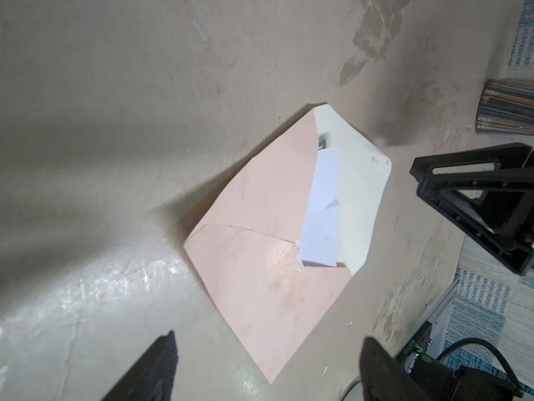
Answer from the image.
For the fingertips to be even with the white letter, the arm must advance 11.9 centimeters.
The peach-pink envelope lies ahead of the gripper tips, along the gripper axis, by 8.1 centimeters.
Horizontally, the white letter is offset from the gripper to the right.
